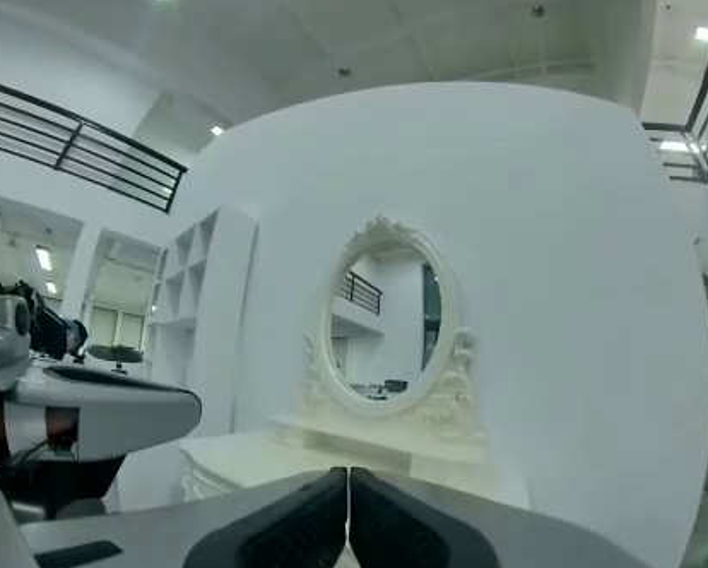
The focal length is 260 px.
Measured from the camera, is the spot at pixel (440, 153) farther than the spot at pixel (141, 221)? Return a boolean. false
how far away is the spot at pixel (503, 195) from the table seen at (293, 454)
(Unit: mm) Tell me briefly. Looks like 1117 mm.
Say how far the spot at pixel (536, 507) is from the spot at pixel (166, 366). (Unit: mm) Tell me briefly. Just about 2092 mm.
